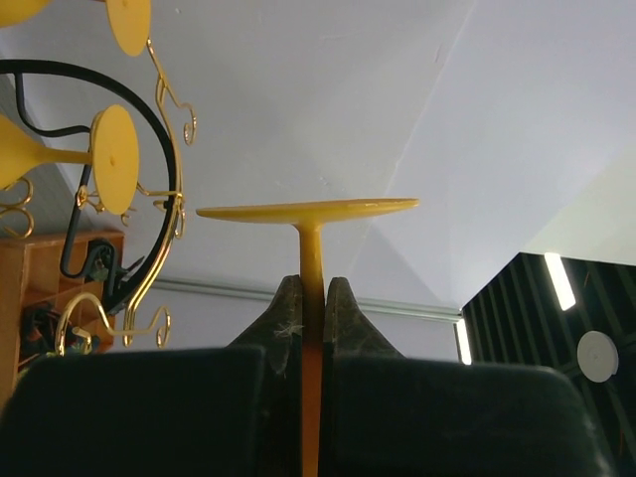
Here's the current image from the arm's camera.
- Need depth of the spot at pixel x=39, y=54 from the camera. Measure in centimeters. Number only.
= 52.1
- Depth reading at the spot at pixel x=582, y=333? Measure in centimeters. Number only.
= 202.7
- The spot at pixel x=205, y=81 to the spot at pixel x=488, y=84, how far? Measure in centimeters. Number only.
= 40.0
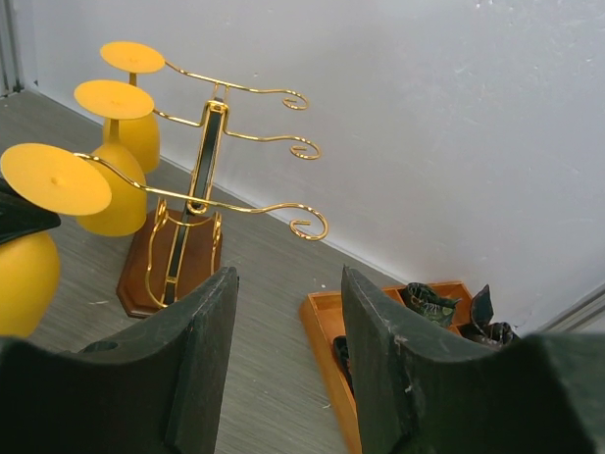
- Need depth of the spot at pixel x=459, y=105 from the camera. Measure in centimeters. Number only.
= 57.7
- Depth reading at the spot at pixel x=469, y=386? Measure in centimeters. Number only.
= 4.8
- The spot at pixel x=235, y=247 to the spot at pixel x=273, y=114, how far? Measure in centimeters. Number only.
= 24.2
